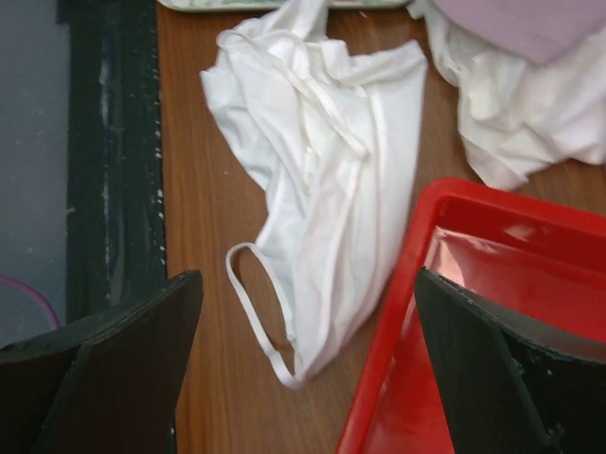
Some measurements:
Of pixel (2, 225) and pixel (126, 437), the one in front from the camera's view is pixel (126, 437).
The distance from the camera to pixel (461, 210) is 262 mm.
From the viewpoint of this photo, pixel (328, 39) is 362 mm away.
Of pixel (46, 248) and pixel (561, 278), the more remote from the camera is pixel (46, 248).
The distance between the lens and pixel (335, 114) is 332 mm.
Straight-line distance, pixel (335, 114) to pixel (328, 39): 89 mm.
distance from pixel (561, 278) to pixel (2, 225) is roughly 554 mm
